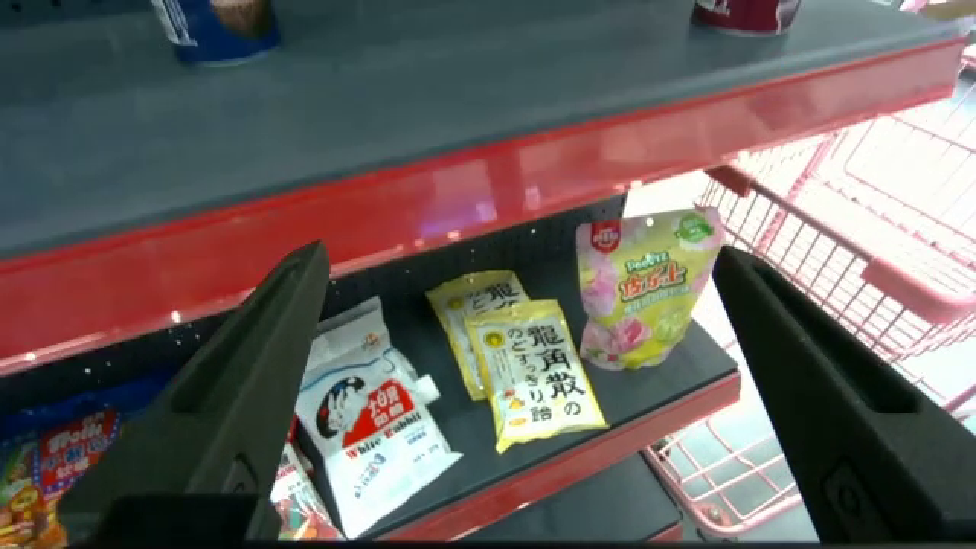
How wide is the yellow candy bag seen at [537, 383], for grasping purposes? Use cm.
11.9
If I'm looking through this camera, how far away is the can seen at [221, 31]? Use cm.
29.8
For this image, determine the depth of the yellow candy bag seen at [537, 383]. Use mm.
599
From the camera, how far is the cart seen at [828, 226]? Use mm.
521
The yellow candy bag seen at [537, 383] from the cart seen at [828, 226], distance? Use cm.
35.4
